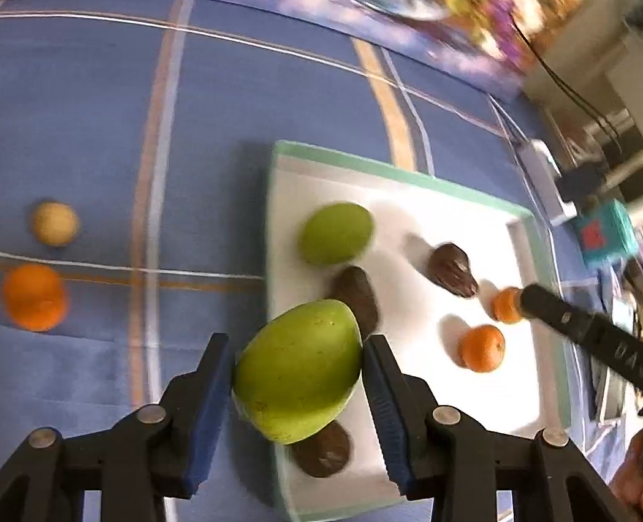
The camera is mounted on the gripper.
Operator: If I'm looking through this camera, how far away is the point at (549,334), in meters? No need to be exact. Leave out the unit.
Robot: 0.33
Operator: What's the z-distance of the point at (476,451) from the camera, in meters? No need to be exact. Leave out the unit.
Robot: 0.07
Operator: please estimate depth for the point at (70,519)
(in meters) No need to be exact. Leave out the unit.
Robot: 0.05
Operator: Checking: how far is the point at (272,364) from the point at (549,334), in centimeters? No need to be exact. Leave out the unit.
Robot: 33
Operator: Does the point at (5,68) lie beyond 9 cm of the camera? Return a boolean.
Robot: True
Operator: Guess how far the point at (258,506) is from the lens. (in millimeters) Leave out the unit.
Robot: 178
